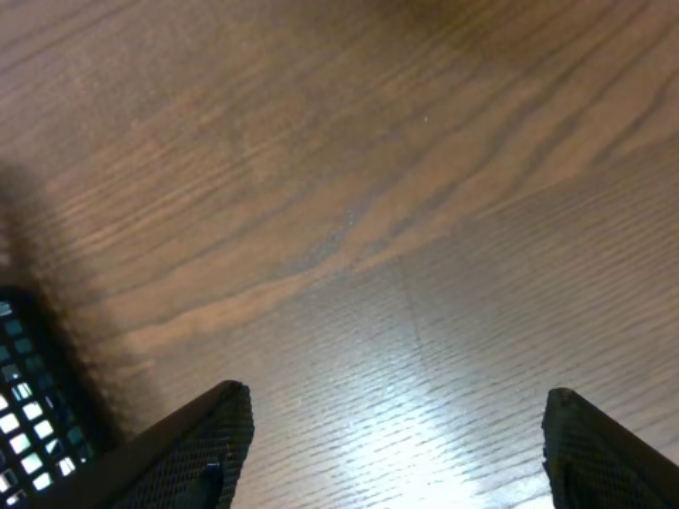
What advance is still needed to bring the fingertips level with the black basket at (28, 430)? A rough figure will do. Roughly 4 inches.
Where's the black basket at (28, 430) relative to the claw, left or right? Hmm, left.
